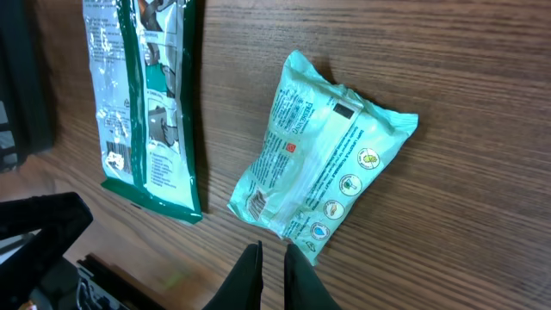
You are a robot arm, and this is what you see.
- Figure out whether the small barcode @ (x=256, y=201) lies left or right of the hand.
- left
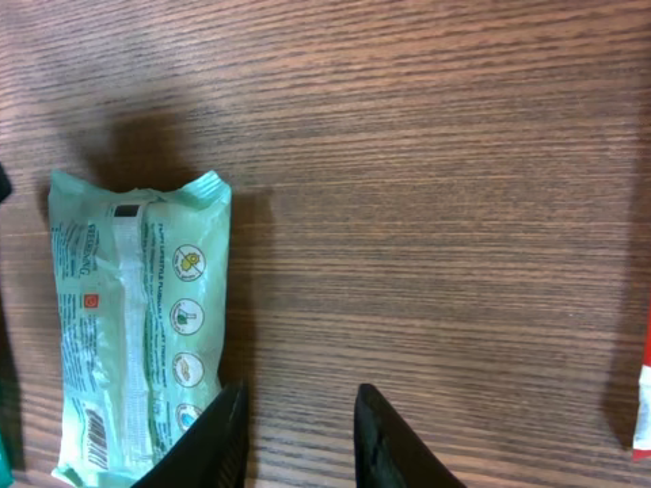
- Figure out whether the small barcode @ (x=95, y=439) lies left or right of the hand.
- left
